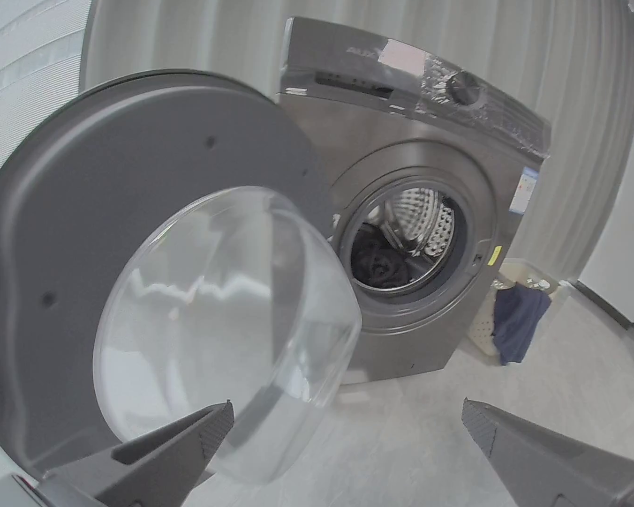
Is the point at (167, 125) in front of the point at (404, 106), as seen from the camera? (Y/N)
Y
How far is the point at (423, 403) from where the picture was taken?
~24.8 inches
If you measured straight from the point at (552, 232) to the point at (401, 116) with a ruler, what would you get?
~68.8 inches
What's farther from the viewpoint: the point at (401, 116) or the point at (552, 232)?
the point at (552, 232)
